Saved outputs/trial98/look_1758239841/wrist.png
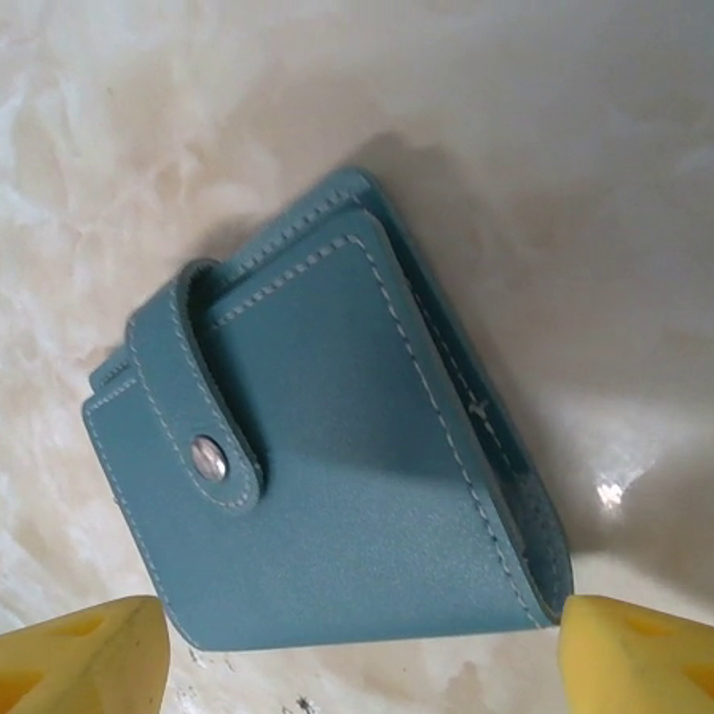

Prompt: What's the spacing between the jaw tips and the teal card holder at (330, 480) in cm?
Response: 2.5 cm

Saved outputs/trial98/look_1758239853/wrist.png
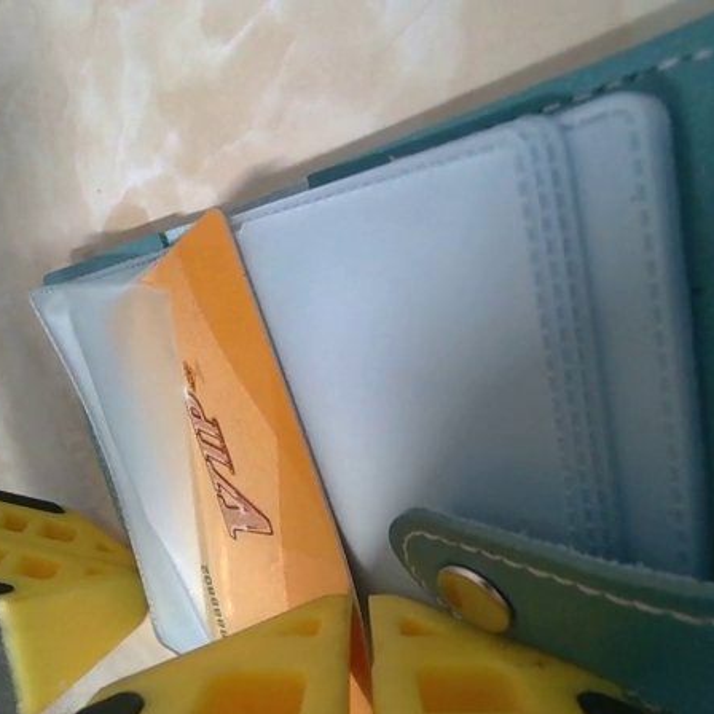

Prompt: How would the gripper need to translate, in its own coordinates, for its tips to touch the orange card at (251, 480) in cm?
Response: Left: 1.9 cm / up: 1.2 cm / forward: 2.1 cm

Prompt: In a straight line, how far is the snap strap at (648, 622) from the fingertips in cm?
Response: 4.7 cm

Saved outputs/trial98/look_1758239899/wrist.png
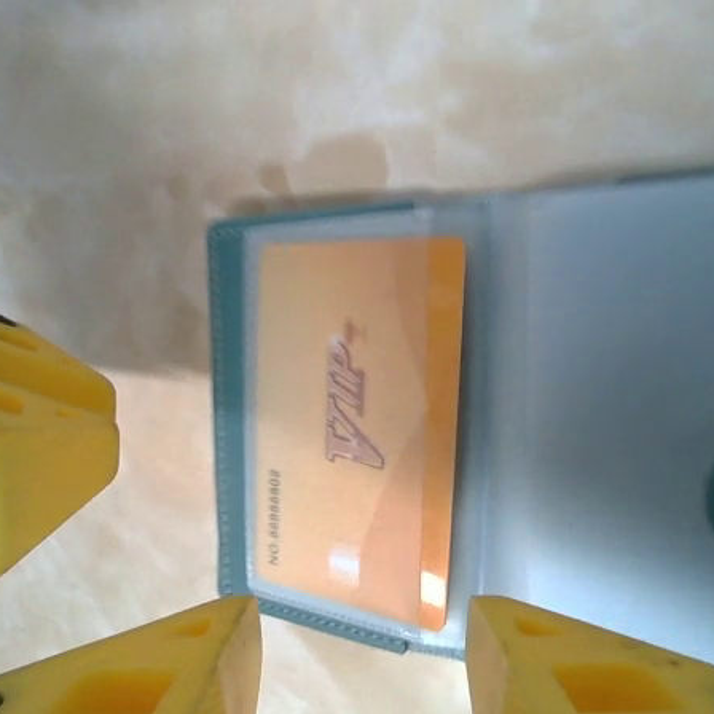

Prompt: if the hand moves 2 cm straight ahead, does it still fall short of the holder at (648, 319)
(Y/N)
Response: Y

